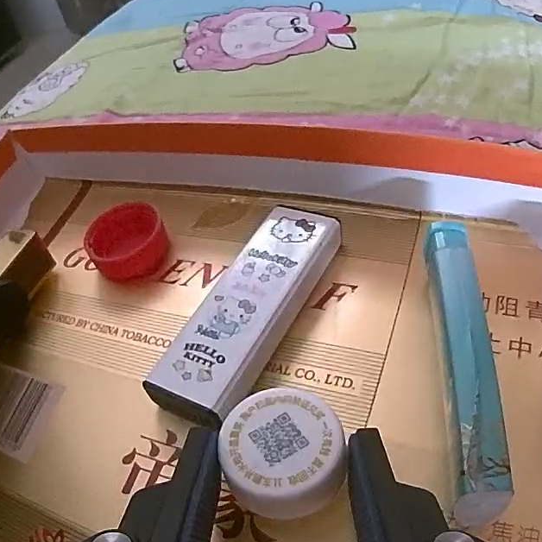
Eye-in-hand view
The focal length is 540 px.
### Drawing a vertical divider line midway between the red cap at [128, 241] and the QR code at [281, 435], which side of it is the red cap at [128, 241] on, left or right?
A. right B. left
B

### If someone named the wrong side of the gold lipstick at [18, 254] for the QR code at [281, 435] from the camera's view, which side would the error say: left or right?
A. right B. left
B

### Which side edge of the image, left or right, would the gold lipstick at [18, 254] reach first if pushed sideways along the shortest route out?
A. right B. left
B

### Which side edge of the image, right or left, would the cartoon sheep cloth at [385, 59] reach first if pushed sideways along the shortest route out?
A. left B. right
B

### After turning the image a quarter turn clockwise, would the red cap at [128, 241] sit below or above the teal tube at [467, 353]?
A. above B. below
A

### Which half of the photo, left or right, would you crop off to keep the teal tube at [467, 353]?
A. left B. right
A

